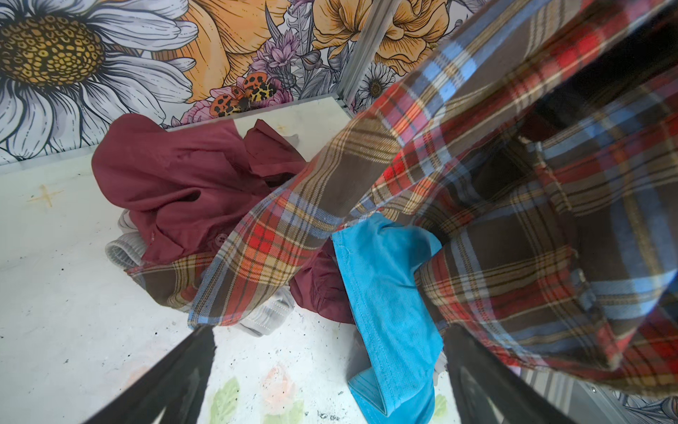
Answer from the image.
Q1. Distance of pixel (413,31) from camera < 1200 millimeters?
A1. yes

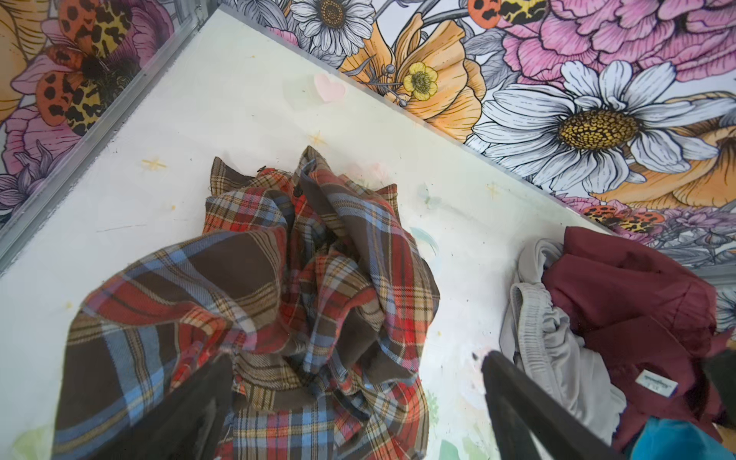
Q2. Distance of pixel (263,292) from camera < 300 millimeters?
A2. yes

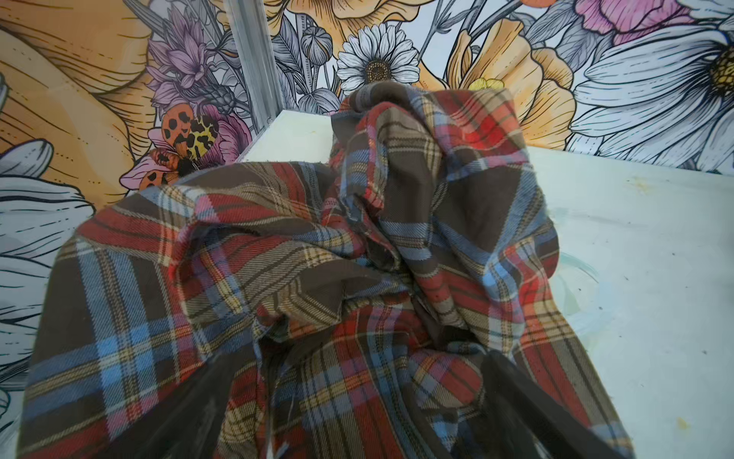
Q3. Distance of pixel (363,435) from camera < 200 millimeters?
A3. yes

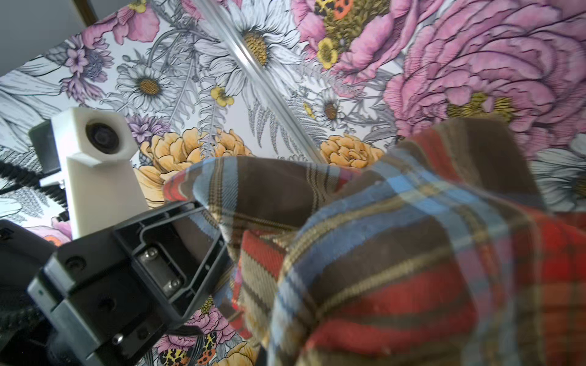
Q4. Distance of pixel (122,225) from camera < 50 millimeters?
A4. no

